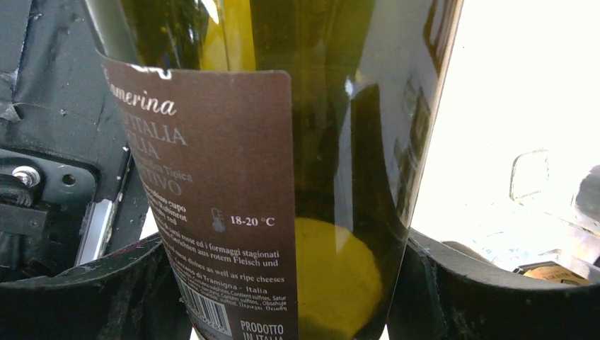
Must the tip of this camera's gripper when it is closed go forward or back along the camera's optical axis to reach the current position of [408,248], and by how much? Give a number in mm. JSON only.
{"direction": "back", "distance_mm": 51}

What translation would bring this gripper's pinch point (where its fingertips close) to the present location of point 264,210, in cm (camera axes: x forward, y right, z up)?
(-9.3, -0.3, 1.4)

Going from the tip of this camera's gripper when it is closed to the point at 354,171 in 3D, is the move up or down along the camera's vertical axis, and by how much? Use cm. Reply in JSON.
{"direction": "up", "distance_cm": 2.1}

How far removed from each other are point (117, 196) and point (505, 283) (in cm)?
22.0

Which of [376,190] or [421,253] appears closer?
[376,190]

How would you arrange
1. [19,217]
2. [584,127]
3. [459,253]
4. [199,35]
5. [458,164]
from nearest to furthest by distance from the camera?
1. [199,35]
2. [459,253]
3. [19,217]
4. [458,164]
5. [584,127]

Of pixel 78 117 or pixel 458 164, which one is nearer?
pixel 78 117

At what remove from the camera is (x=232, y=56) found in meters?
0.045

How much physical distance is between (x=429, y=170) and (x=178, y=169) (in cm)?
25.7

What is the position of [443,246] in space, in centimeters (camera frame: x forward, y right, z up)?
(9.6, 4.5, -2.4)

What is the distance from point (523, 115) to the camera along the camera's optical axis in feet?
0.934

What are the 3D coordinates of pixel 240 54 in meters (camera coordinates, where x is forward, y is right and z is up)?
(0.045, -0.009, 0.017)

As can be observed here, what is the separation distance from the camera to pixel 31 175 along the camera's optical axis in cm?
18.0

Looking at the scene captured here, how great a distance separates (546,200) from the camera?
1.089 ft

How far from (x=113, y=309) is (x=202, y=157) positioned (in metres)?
0.045

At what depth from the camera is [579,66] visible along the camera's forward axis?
286mm

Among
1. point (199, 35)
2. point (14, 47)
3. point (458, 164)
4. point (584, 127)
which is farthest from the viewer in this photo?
point (584, 127)

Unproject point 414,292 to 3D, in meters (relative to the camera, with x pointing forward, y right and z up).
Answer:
(0.095, 0.036, -0.038)

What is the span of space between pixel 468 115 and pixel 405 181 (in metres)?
0.238

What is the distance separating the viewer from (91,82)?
7.07 inches

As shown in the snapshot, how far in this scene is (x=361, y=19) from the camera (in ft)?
0.150

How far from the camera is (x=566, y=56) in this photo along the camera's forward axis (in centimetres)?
27.8

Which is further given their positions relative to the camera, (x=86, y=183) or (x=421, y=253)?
(x=86, y=183)

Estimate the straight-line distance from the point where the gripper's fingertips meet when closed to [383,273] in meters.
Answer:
0.074

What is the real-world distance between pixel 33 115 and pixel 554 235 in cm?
50.0

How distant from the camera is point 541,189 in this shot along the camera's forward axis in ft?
1.065

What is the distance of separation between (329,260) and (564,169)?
380 millimetres
